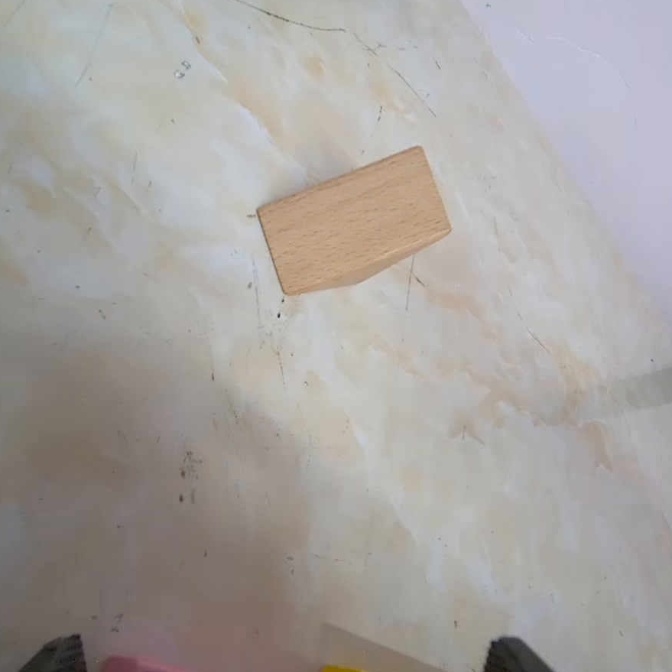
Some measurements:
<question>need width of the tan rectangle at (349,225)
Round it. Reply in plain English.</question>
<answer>The real width of the tan rectangle at (349,225) is roughly 3 cm.</answer>
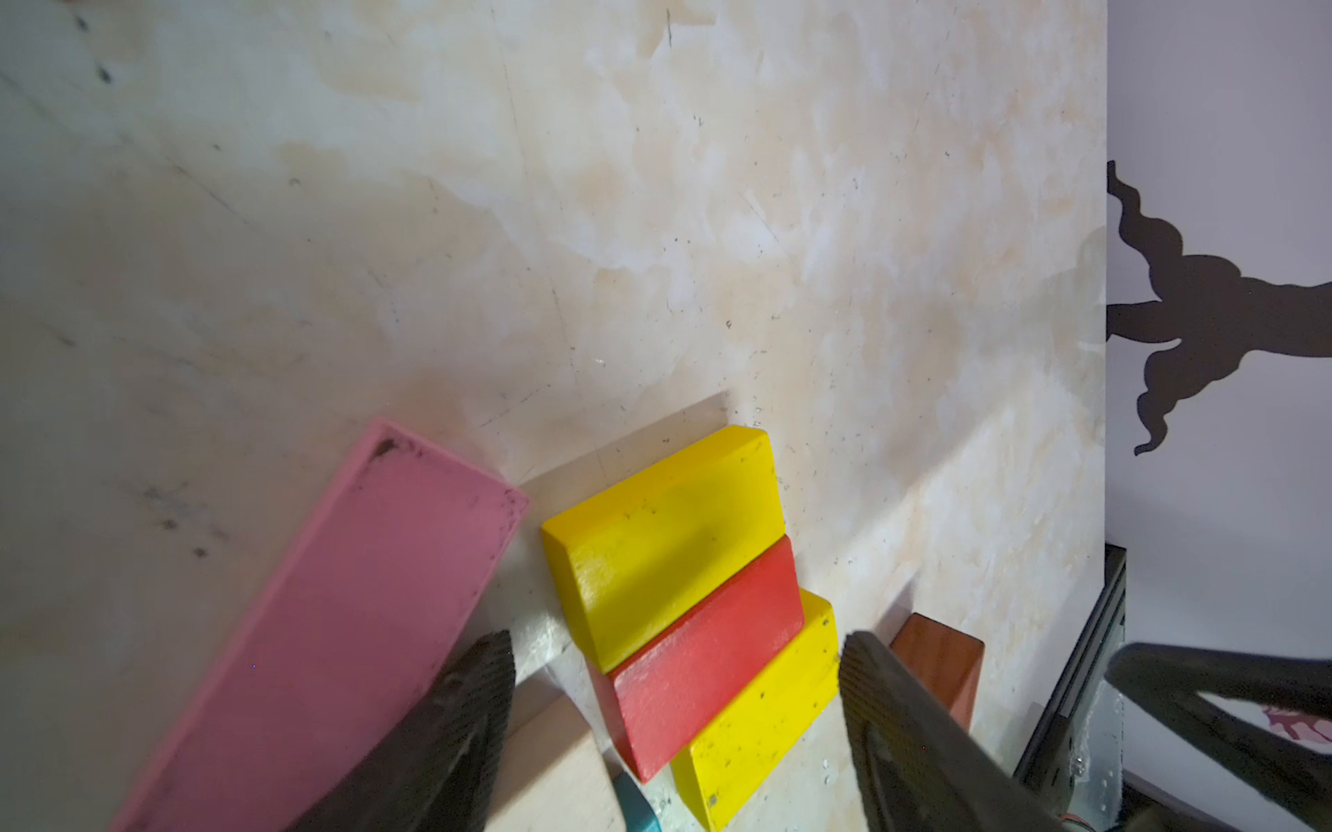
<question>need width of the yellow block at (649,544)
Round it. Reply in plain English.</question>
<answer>The real width of the yellow block at (649,544) is roughly 3 cm.</answer>
